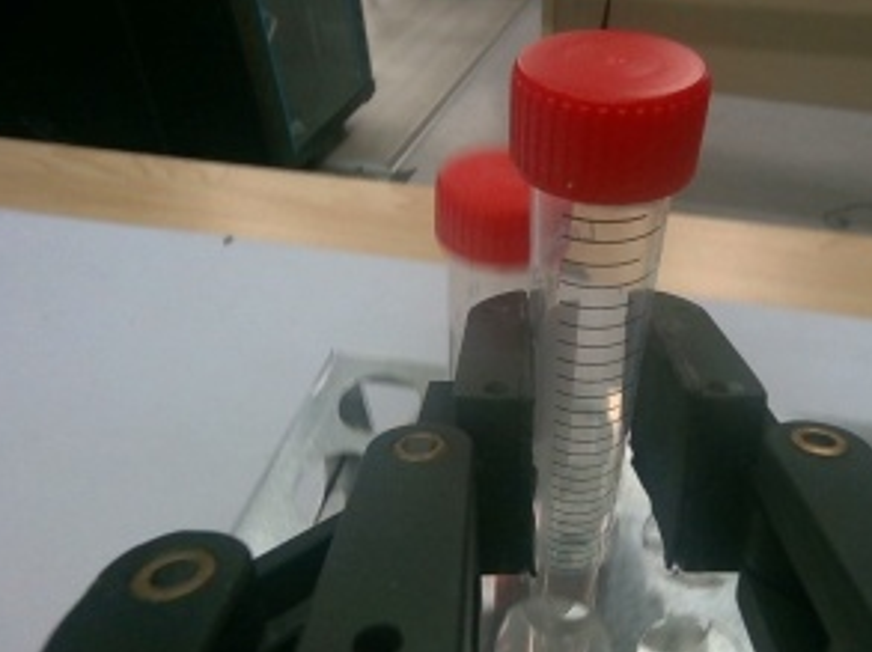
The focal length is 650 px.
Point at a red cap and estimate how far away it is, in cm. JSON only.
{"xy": [611, 87], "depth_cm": 5.5}
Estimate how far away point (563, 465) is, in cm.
9.2
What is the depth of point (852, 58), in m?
1.199
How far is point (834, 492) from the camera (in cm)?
6.4
